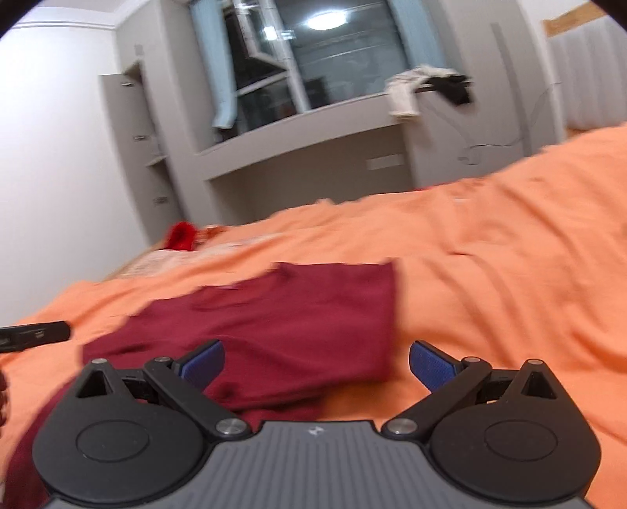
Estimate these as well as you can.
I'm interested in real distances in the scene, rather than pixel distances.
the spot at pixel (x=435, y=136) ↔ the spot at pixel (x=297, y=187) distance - 47 in
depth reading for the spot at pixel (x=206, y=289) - 19 in
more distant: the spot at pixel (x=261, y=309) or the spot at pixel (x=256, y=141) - The spot at pixel (x=256, y=141)
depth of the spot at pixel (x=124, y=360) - 13 in
